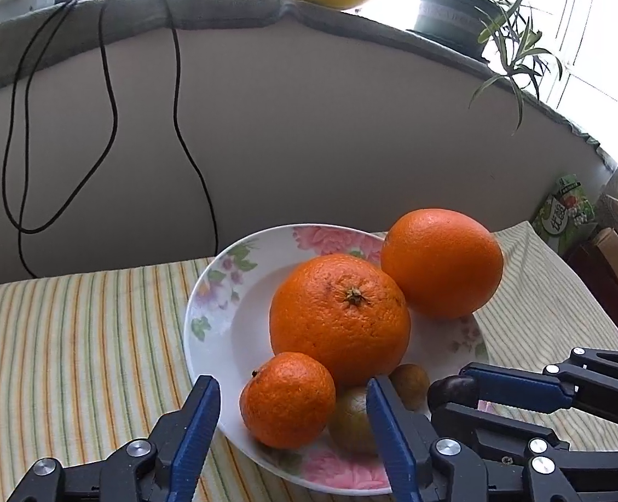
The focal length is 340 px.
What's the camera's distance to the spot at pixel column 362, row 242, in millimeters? roughly 244 millimeters
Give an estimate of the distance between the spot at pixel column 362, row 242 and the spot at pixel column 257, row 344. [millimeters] roughly 110 millimeters
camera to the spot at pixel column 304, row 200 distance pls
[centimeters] roughly 43.8 centimeters
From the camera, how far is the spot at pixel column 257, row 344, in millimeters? roughly 180 millimeters
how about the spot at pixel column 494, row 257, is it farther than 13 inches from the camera no
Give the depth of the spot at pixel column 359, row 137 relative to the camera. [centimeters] roughly 40.5 centimeters
